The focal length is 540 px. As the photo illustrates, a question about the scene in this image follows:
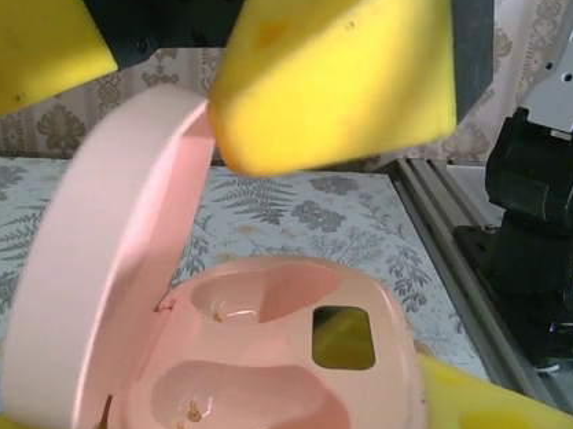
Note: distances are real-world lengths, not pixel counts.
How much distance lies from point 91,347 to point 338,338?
0.097 feet

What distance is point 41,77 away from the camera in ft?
0.442

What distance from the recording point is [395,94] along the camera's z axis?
0.076 m

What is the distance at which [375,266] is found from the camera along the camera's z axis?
1.643ft

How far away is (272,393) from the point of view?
0.201 feet

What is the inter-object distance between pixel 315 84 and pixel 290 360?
0.115ft

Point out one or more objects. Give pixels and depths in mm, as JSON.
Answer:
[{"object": "lid", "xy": [96, 289], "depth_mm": 55}, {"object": "pink case", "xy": [274, 413], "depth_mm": 61}]

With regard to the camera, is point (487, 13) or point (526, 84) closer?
point (487, 13)

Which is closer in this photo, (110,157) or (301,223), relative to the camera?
(110,157)

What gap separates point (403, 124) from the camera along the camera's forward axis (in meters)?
0.080

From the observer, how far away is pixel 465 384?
0.252ft

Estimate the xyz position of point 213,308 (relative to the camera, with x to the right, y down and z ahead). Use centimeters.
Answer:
(-1.1, 1.4, 7.9)

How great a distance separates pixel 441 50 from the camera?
7.4 cm

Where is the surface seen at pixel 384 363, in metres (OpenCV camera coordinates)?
(0.011, 0.017, 0.064)

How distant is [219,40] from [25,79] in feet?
0.189

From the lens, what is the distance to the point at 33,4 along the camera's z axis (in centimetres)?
13.0

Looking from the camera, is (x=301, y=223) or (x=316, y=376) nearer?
(x=316, y=376)
